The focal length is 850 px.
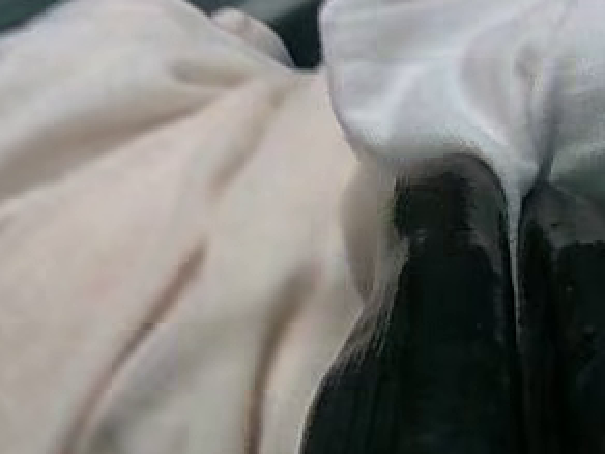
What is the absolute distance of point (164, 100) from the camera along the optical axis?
0.182 m

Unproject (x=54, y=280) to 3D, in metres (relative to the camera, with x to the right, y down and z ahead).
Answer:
(-0.047, 0.010, 0.174)

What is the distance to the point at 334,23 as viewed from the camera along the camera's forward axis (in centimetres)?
13.1

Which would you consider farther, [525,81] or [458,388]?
[525,81]

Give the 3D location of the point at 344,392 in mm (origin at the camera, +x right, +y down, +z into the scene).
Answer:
(4, 13, 67)

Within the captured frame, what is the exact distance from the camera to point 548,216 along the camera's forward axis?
8.1 cm

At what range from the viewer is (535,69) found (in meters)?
0.098

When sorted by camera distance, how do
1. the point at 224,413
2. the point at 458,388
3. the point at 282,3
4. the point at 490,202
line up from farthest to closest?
the point at 282,3
the point at 224,413
the point at 490,202
the point at 458,388

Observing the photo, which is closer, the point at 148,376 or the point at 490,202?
the point at 490,202

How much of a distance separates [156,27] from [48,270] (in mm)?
69

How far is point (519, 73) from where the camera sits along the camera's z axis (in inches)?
3.94

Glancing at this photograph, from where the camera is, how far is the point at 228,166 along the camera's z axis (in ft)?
0.550

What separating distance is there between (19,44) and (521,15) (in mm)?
132

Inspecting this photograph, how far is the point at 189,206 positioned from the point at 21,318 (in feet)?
0.146

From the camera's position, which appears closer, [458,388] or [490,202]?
[458,388]

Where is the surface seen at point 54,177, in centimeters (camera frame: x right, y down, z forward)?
(-5.1, -1.1, 18.5)

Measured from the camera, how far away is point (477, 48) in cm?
10.9

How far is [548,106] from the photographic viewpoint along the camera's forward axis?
95mm

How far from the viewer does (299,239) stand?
15.4 centimetres

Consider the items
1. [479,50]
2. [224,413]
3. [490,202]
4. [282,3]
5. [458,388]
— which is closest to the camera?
[458,388]

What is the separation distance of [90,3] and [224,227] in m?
0.093
